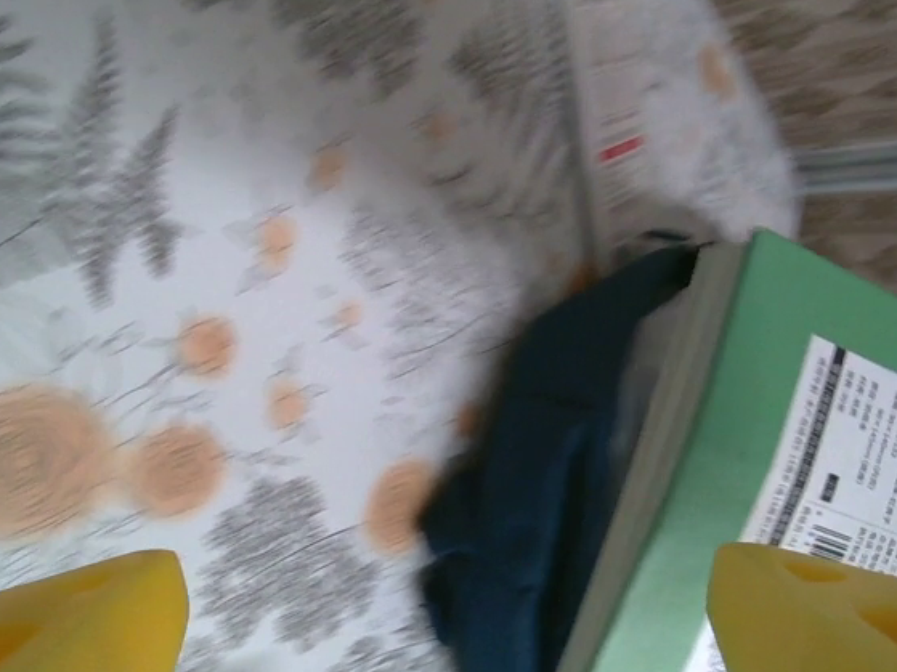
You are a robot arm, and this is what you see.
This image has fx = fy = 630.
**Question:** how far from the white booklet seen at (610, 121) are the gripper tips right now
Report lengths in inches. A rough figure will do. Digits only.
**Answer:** 13

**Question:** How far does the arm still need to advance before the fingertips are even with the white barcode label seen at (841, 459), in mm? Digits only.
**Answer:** 20

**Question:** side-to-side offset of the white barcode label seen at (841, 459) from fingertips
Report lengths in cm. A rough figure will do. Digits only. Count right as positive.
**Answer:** 7

